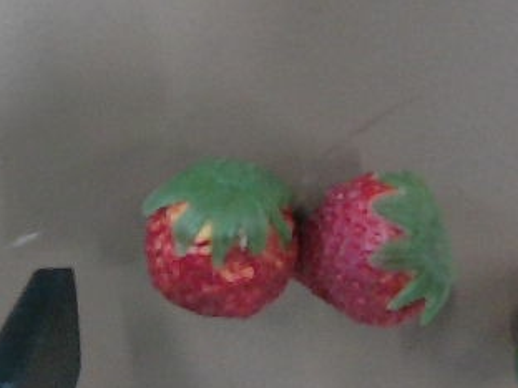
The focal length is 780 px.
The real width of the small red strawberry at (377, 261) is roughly 30 millimeters.
